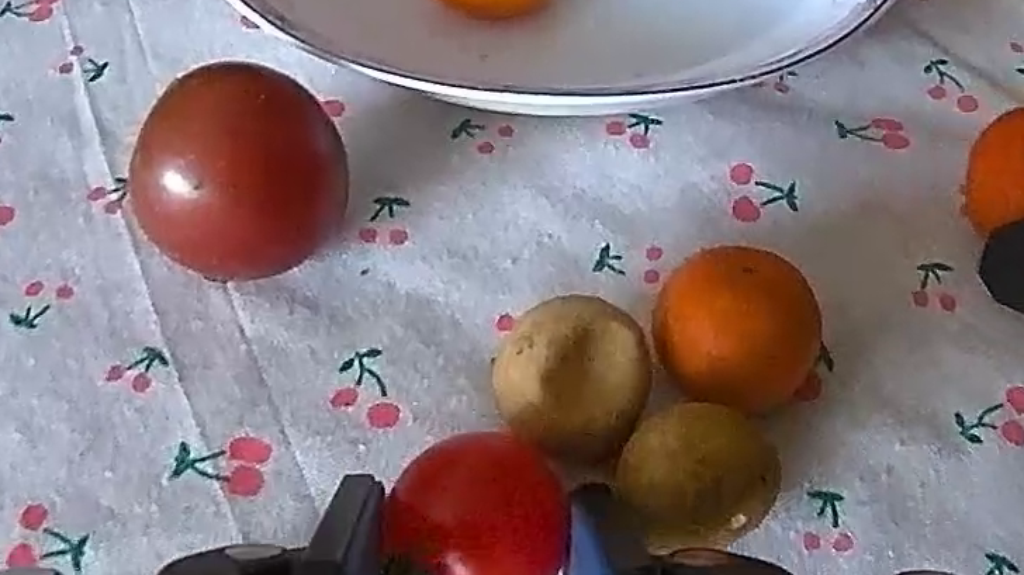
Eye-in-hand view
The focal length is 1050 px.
If the big dark tomato near (x=239, y=172) were pushed to the right in the image, would it end up nearer the photo's centre?
Yes

If you stood where the camera is, facing the same way, which way, right or left, would you turn your head to look straight at the orange near (x=739, y=329)?
Right

A crop window is centered on the orange near (x=739, y=329). To re-center it on the big dark tomato near (x=239, y=172), which way should it slide, left or right?
Left

